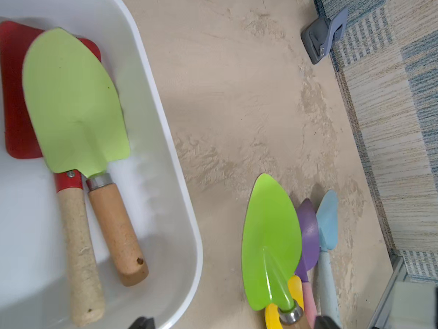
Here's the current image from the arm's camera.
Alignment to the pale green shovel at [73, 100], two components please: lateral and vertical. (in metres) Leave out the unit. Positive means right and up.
(-0.121, +0.059)
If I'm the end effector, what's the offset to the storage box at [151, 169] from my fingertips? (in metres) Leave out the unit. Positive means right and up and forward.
(-0.073, +0.003, +0.140)
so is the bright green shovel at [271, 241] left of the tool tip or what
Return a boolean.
False
